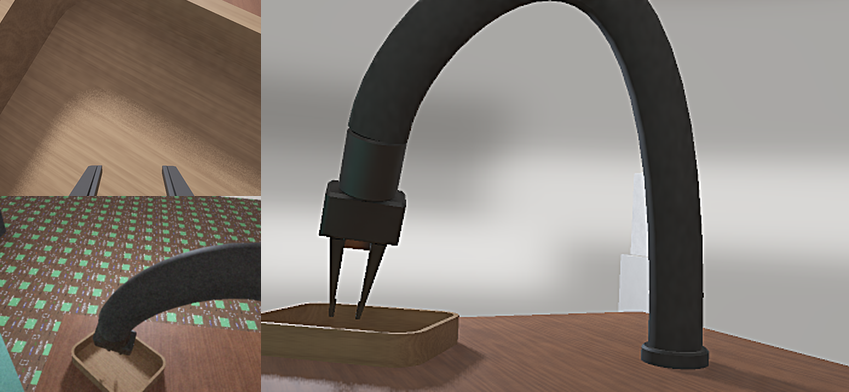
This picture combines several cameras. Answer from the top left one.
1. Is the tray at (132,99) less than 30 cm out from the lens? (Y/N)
Y
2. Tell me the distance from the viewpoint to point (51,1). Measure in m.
0.124 m
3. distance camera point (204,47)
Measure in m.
0.123 m
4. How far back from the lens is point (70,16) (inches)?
5.5 in
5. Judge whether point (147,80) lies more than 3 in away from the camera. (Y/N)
Y
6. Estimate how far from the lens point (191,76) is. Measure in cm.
12.3 cm
